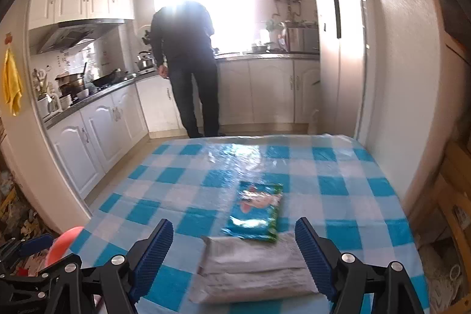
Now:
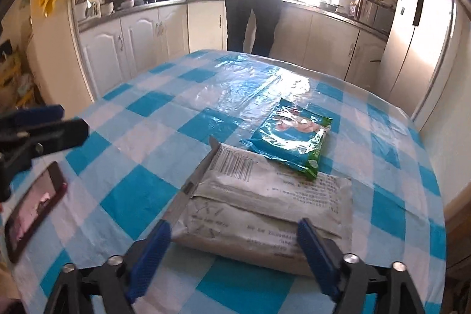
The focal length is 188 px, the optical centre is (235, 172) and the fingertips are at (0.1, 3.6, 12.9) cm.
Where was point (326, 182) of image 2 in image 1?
[284, 238]
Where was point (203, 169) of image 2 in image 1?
[204, 257]
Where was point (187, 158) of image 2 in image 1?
[189, 251]
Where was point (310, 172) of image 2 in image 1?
[271, 238]
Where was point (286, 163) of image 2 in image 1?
[254, 238]
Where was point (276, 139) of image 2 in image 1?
[244, 221]
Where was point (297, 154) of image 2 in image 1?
[260, 228]
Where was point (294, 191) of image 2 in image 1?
[264, 252]
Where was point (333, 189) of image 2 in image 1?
[290, 241]
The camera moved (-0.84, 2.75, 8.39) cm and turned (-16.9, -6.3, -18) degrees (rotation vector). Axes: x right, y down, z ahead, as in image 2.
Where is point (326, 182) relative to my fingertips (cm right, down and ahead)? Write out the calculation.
In image 1: (284, 238)
Lens distortion: too large to triangulate
Depth by eye ≈ 14.8 cm
Right of the camera ≈ 7.8 cm
Down from the camera ≈ 0.8 cm
Offset = (right, down, depth) − fingertips = (7.8, 0.8, 14.8) − (0.1, 3.6, 12.9) = (7.7, -2.8, 1.9) cm
If I closed now, would that point be between the fingertips? no
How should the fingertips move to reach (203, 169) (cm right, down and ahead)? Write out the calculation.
In image 1: (204, 257)
Lens distortion: too large to triangulate
Depth by eye ≈ 14.1 cm
Right of the camera = (x − centre x) × depth ÷ focal length = (203 − 235) × 14.1 ÷ 188 = -2.4 cm
Down from the camera = (y − centre y) × depth ÷ focal length = (169 − 172) × 14.1 ÷ 188 = -0.2 cm
Offset = (right, down, depth) − fingertips = (-2.4, -0.2, 14.1) − (0.1, 3.6, 12.9) = (-2.5, -3.8, 1.2) cm
If I closed now, would that point be between the fingertips? no
